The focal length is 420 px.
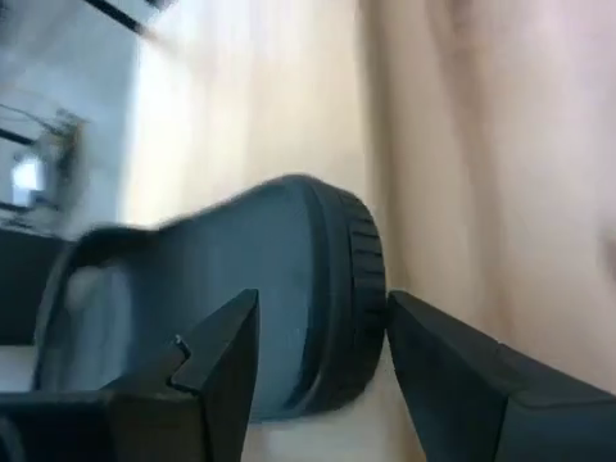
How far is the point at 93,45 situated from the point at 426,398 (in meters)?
3.38

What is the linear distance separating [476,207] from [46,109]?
363.3cm

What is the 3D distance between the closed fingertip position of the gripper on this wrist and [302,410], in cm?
3.3

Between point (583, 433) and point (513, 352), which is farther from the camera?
point (513, 352)

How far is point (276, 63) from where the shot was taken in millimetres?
219

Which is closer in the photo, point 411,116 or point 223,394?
point 223,394

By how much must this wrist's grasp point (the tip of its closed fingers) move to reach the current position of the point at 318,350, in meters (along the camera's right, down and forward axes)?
(-0.001, 0.012, 0.003)

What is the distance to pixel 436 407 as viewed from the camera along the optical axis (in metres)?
0.08

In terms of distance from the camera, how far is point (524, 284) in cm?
16.7

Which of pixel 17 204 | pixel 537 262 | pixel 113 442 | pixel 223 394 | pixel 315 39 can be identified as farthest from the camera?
pixel 17 204

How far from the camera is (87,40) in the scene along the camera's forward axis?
9.411ft

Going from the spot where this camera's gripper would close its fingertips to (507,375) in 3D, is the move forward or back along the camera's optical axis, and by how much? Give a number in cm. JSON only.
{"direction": "back", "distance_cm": 4.5}

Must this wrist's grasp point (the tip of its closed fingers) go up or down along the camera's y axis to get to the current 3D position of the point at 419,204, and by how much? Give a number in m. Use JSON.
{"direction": "up", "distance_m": 0.033}

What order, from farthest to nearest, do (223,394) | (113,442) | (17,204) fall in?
1. (17,204)
2. (223,394)
3. (113,442)

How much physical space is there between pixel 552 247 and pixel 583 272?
0.01 m

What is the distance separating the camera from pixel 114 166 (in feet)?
7.41

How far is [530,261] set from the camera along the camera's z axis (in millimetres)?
168

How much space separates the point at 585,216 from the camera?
0.525 feet

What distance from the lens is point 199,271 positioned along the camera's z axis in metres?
0.17

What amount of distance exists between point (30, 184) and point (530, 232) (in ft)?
10.13

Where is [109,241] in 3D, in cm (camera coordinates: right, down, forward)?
(-10.3, 0.6, 21.0)

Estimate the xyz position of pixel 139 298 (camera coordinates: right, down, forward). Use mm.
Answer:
(-81, 32, 193)

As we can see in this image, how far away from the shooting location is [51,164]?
102.74 inches

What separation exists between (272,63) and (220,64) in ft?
0.15

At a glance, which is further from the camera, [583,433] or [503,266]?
[503,266]

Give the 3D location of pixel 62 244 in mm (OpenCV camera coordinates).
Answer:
(-1381, 75, 2249)

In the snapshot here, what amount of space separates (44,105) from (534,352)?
3781 mm
